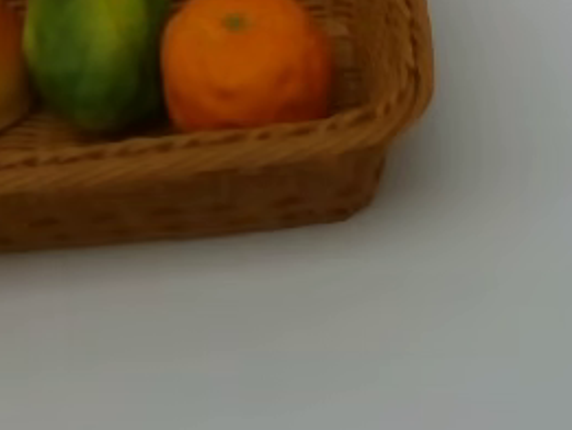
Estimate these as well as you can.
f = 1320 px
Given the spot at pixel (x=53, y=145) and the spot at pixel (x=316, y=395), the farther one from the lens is the spot at pixel (x=53, y=145).
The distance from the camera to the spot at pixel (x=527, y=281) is 20 in.
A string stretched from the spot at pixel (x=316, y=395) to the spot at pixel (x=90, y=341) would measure 4 in.
